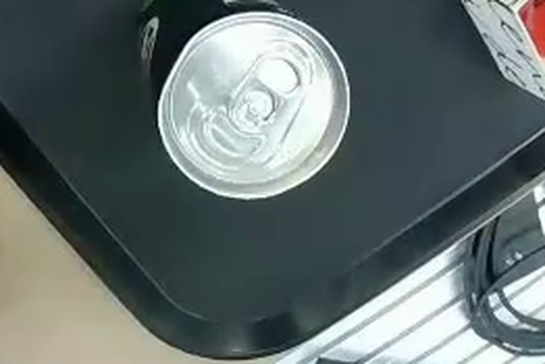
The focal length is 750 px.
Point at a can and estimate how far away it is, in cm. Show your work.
Pixel: (250, 86)
Opposite edges: (177, 165), (284, 12)
Apparent span = √((284 - 177)² + (165 - 12)²) = 187 px
Real span ≈ 4.9 cm
Depth = focal length · real span / apparent span = 750 · 4.9 / 187 = 19.7 cm
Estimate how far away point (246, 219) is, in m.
0.338
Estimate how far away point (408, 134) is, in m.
0.329
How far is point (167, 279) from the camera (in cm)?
34.6
